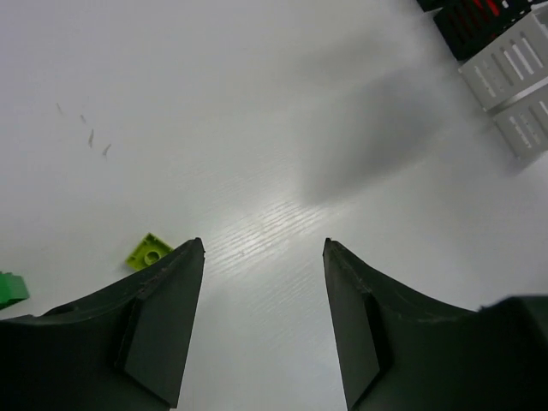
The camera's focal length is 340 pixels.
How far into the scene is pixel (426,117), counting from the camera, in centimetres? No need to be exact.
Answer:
Approx. 44 cm.
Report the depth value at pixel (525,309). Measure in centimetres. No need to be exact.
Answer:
Approx. 3 cm.
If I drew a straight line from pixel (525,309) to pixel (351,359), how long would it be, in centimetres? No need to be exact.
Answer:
Approx. 7 cm.
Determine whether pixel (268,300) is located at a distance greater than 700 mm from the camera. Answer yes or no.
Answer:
No.
